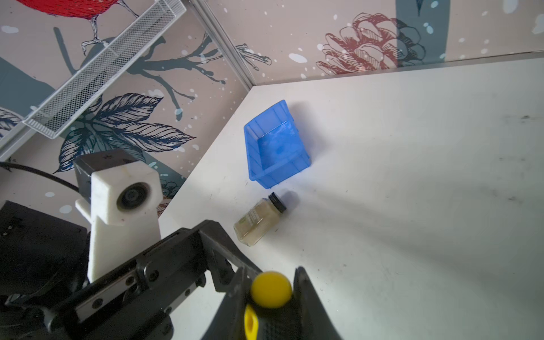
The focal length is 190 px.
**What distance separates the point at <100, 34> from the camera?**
50.4 centimeters

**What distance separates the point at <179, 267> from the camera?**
16.5 centimeters

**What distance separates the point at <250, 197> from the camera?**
46.5 centimeters

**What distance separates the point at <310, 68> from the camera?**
61.7 centimeters

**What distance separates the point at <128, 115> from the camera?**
58.1 centimeters

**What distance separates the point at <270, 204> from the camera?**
36.9 centimeters

